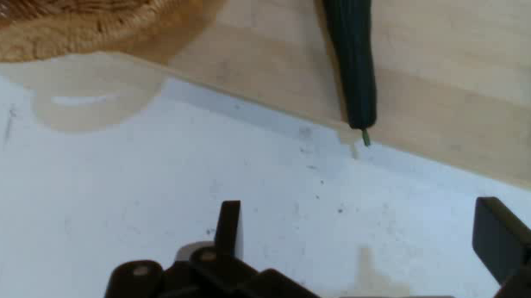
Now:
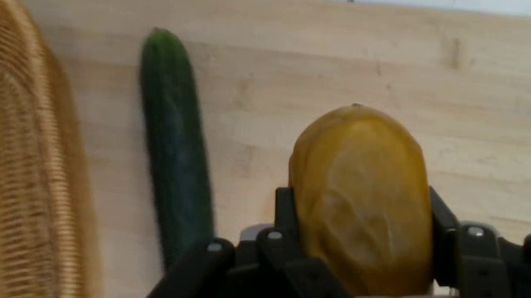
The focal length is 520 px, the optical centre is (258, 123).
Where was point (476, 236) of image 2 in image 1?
out of view
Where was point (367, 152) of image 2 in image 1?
out of view
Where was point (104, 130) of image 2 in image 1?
out of view
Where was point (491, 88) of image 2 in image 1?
out of view
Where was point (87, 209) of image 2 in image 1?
out of view
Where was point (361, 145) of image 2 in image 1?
out of view
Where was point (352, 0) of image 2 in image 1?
out of view
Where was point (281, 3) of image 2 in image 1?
out of view
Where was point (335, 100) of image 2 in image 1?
out of view
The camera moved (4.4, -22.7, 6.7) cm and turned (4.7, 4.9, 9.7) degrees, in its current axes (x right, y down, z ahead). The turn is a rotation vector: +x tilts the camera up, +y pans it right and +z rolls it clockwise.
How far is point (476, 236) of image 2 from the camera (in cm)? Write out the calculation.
In image 1: out of view, so can't triangulate
Estimated depth ≈ 13.0 cm
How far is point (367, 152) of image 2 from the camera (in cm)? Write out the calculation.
In image 1: out of view, so can't triangulate
Estimated depth ≈ 15.5 cm
